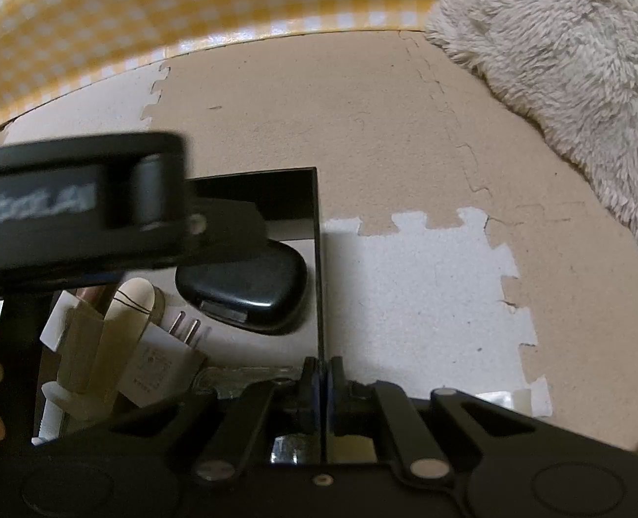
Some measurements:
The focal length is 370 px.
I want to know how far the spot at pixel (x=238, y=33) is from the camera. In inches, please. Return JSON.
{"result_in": 14.9}
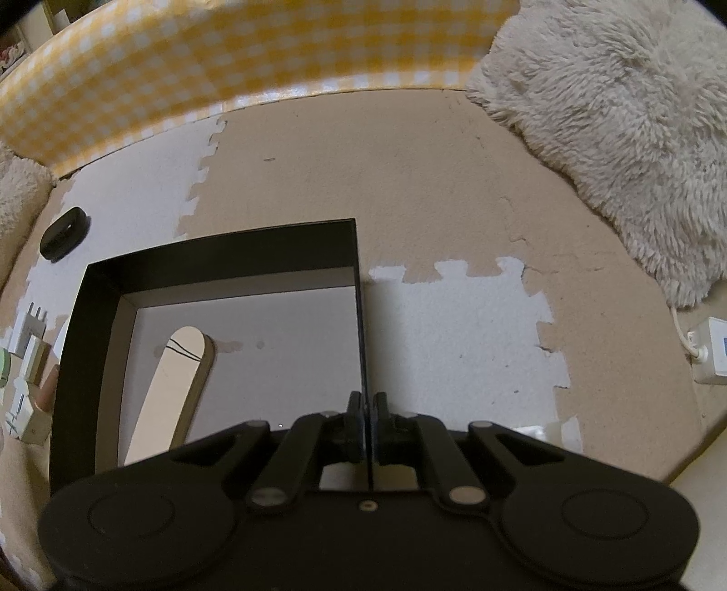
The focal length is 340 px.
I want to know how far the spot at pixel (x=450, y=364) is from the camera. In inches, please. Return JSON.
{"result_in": 8.3}
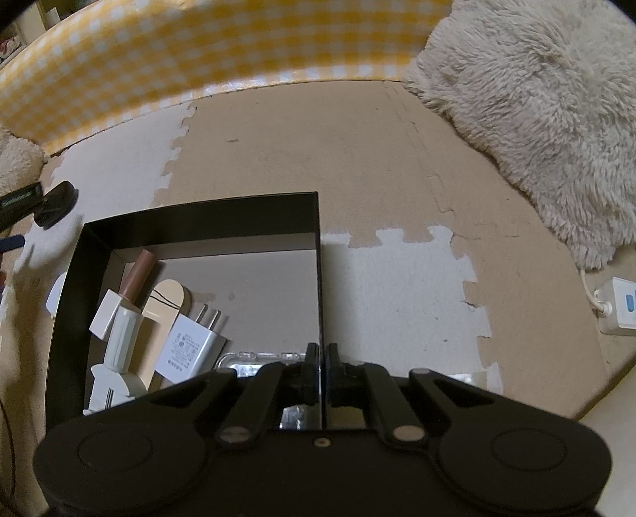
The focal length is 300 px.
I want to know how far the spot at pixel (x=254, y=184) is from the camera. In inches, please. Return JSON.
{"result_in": 11.0}
